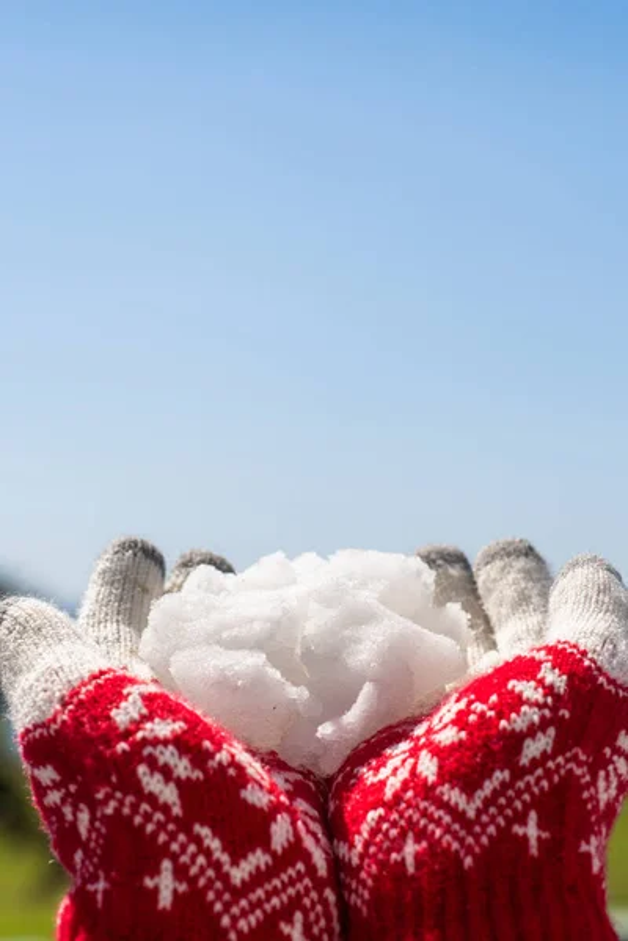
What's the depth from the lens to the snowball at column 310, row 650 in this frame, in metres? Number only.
0.550
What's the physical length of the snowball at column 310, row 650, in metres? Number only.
0.110
